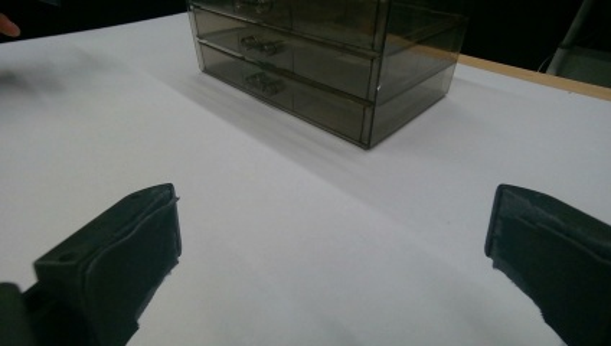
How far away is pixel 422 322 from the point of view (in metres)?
0.129

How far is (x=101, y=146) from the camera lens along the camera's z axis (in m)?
0.241

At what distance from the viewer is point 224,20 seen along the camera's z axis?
283mm

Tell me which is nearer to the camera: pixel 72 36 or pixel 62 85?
pixel 62 85

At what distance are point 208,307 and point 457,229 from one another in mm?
132

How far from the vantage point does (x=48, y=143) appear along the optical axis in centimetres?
24.5

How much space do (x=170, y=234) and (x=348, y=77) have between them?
167mm

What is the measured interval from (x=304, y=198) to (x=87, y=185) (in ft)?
0.475

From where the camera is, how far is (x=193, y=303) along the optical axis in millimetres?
139

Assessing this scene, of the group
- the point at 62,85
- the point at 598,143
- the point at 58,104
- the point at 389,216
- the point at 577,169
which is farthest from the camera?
the point at 62,85

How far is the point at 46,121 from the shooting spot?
0.272 meters

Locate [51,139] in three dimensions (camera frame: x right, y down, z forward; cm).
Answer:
(-20.4, -2.8, 25.0)

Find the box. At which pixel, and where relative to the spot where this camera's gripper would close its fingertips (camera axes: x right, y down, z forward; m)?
(324, 58), offset (0.005, -0.089, 0.107)

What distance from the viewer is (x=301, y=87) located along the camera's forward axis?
0.814ft

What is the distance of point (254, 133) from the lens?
0.251m

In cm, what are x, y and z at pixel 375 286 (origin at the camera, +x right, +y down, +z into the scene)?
(3.3, 5.1, 14.3)

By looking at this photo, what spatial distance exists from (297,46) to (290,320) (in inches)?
7.34

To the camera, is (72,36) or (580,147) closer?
(580,147)
